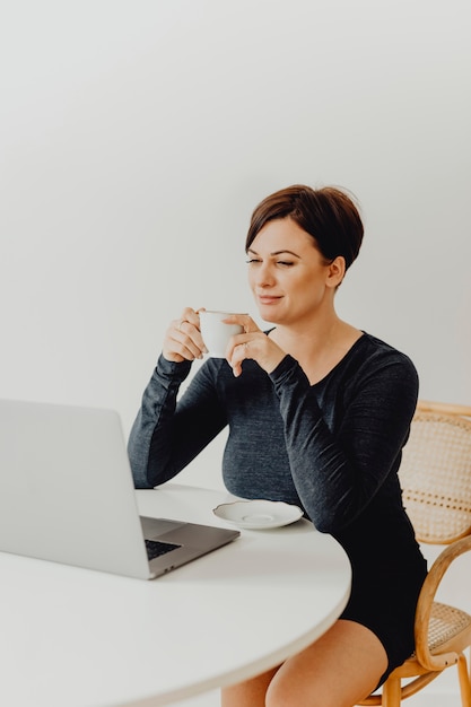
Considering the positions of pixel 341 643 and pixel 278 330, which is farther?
pixel 278 330

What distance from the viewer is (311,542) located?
4.58 feet

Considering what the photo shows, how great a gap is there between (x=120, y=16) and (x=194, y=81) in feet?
0.92

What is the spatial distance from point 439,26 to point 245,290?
0.87 metres

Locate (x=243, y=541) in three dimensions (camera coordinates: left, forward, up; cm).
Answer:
(-1, 139, -30)

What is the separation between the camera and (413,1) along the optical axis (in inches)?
89.0

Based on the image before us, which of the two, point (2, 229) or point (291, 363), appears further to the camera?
point (2, 229)

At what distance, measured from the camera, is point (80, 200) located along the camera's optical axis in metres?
2.51

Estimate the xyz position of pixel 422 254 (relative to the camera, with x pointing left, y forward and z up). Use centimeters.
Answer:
(-51, 233, 27)

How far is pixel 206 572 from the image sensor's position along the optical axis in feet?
4.05

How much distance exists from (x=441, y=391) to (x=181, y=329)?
94 centimetres

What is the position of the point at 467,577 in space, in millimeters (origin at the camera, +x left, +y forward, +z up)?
(-642, 2381, -622)

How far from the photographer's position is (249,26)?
2.36 m

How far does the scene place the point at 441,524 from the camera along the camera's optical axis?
2016mm

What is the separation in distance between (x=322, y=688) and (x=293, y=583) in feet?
0.82

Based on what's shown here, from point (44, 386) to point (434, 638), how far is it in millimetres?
1394

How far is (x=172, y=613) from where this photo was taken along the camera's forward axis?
3.51 ft

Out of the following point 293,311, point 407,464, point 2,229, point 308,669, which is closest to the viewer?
point 308,669

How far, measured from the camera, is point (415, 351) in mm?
2338

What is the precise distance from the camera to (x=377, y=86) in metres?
2.31

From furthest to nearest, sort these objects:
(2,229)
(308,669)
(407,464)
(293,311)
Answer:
(2,229) → (407,464) → (293,311) → (308,669)

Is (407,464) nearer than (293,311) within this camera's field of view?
No

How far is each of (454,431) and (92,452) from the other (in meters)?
1.12
